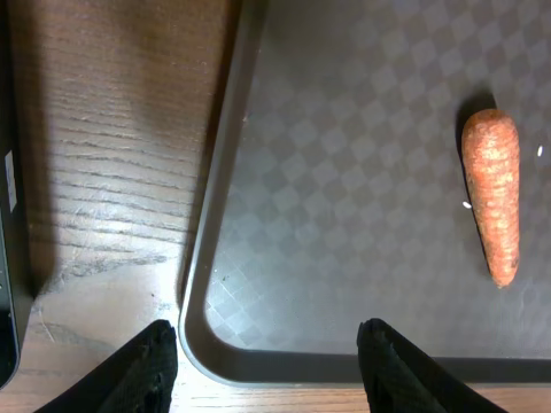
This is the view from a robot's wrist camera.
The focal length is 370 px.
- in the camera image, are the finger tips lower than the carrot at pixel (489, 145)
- yep
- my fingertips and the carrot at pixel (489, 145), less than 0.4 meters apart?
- yep
